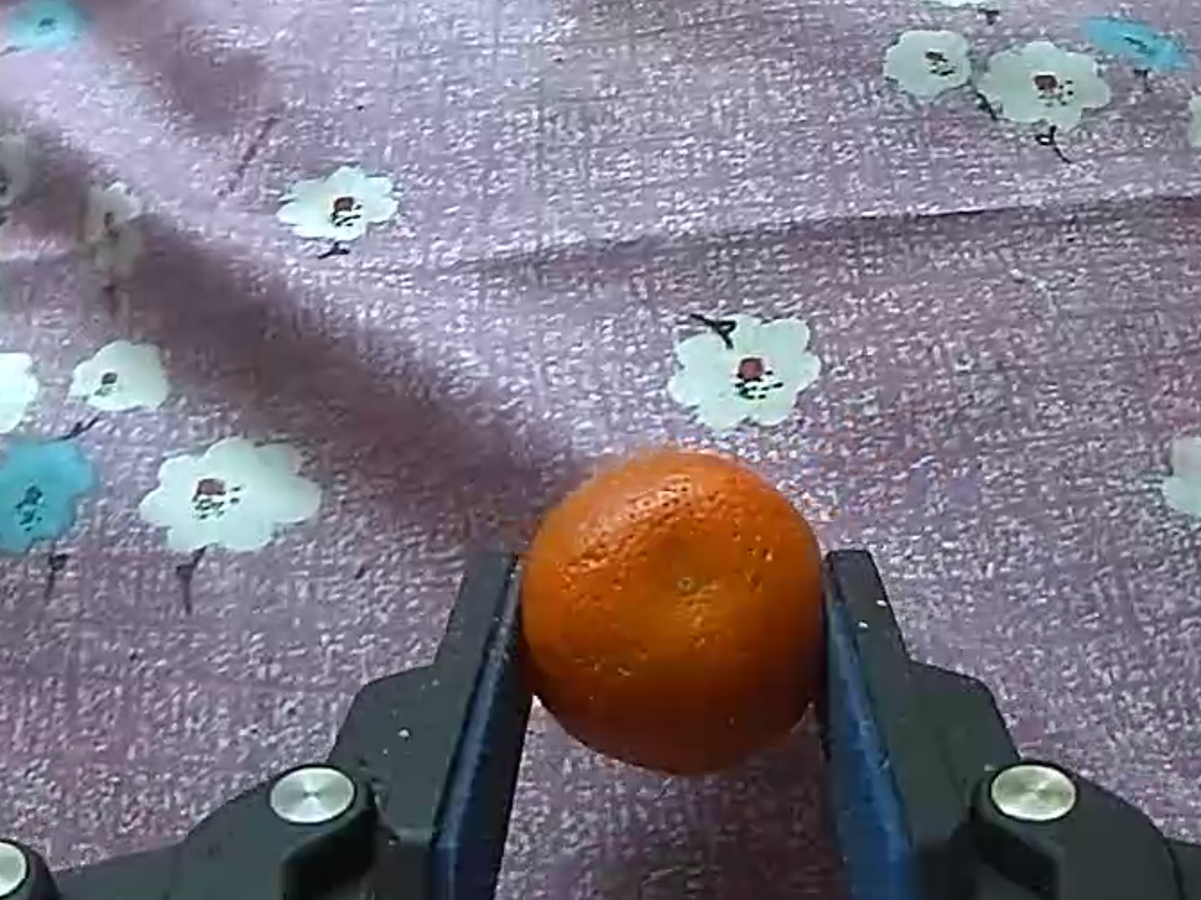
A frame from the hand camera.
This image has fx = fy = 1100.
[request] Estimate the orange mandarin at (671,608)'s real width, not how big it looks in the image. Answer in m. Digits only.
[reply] 0.031
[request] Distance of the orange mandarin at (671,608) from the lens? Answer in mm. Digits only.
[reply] 104
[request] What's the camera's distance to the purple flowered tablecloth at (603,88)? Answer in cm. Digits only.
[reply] 21.3
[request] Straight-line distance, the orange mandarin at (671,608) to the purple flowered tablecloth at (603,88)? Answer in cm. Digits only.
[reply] 13.0
